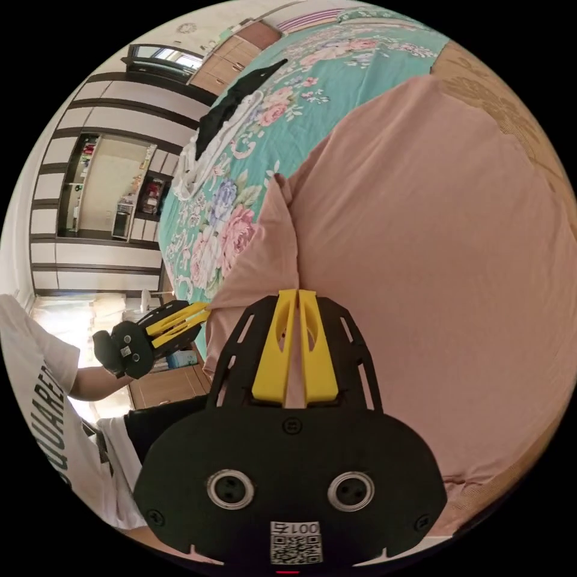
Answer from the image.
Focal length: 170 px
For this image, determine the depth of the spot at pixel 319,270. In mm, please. Depth: 196 millimeters.
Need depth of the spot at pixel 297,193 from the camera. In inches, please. Roughly 8.5 inches from the viewpoint.
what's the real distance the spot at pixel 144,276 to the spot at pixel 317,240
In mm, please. Estimated: 4219 millimeters.
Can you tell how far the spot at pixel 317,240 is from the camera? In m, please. About 0.198 meters from the camera.
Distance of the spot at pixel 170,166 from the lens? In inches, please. Depth: 82.9 inches.
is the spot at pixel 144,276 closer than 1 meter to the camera no
